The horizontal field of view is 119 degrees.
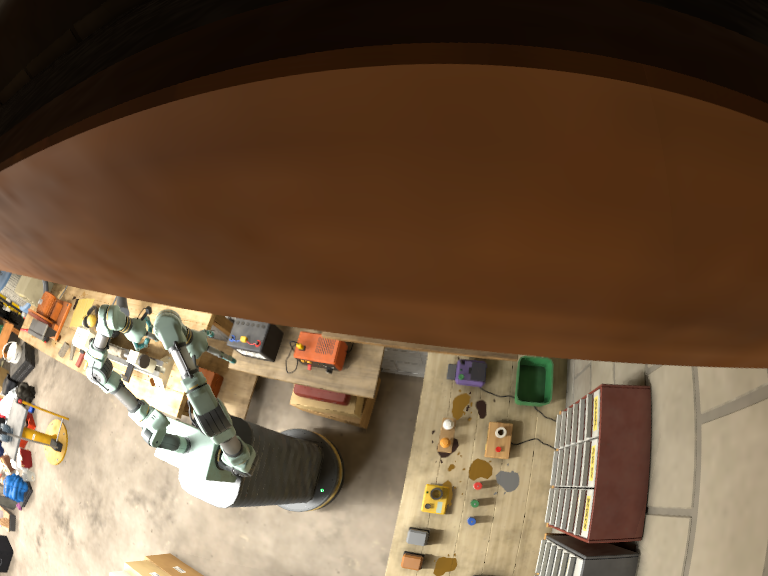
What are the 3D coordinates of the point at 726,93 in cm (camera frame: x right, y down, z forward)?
(8.6, -4.9, 5.5)

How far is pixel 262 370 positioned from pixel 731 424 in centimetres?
190.8

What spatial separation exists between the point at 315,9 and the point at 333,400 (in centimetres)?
209.5

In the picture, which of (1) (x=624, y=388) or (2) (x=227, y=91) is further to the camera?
(1) (x=624, y=388)

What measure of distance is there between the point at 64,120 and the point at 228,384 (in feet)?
8.844

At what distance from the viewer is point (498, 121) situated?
0.085 metres

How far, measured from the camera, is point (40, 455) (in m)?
2.588

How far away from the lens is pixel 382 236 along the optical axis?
0.142 metres

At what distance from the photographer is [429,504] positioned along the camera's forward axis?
51.12 inches

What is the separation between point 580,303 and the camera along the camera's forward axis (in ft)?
0.507

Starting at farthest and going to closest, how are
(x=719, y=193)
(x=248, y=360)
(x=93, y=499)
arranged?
(x=93, y=499) → (x=248, y=360) → (x=719, y=193)

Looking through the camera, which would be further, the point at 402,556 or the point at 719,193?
the point at 402,556

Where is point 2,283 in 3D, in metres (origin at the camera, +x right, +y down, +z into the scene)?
(-3.689, -0.044, 2.211)

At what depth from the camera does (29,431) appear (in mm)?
2302

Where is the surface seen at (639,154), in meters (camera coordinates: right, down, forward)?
(0.070, -0.036, 0.080)

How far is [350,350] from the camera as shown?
71.40 inches

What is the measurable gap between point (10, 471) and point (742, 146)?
18.688 feet

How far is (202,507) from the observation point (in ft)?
7.308

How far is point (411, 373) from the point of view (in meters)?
2.448

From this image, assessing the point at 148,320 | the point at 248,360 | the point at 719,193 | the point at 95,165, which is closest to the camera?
the point at 719,193

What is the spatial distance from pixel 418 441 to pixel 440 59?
1.574 m

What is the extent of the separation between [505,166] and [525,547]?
1615 millimetres

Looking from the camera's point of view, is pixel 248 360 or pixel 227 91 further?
pixel 248 360
